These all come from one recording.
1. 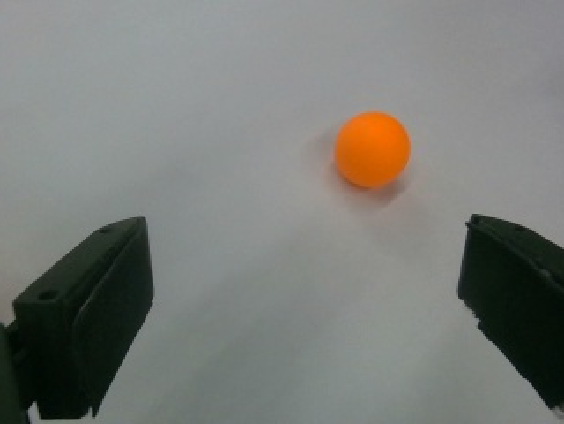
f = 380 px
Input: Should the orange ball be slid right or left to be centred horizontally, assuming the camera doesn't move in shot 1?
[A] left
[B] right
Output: A
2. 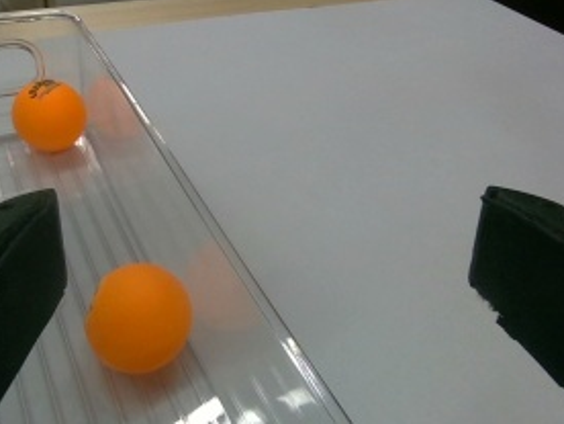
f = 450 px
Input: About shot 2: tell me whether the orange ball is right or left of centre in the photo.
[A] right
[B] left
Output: B
